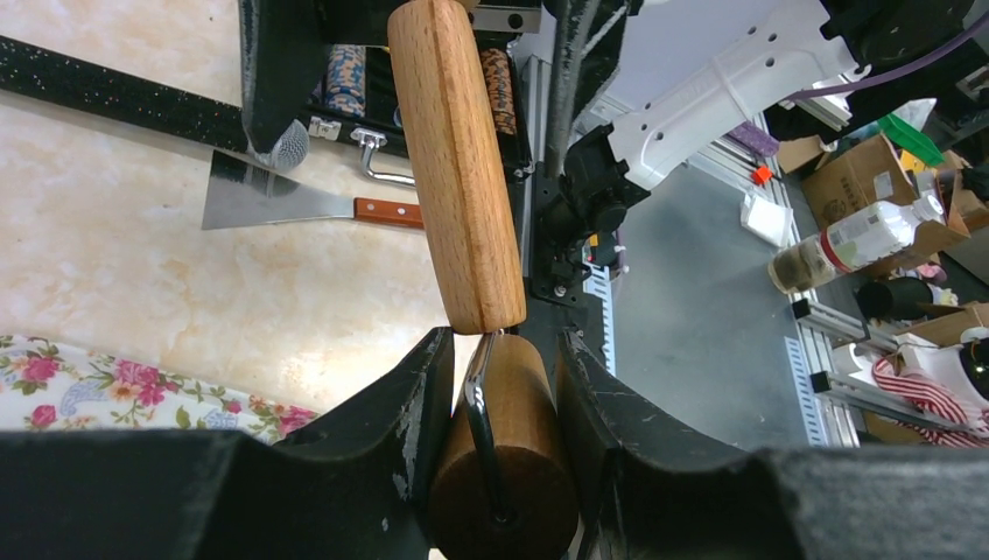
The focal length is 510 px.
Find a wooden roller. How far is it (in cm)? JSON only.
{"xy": [448, 123], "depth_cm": 13.8}
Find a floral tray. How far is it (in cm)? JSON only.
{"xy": [70, 387], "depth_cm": 32.9}
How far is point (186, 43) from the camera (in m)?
0.488
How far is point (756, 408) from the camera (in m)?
0.665
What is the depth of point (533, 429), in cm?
10.1
